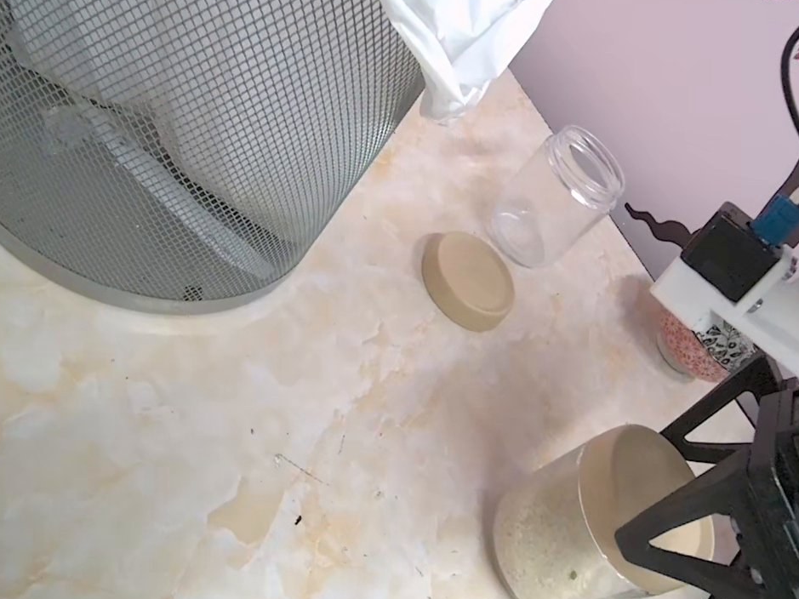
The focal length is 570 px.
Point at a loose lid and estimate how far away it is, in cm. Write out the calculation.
Position in the image: (467, 283)
Endpoints: (425, 239), (504, 318)
Size in pixels = √((504 − 425)² + (318 − 239)²) = 112 px
Real size ≈ 9.0 cm
Depth = focal length × real size ÷ size in pixels = 570 × 9.0 ÷ 112 = 45.8 cm
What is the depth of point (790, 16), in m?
0.613
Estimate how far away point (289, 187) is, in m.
0.310
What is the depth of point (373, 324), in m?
0.414
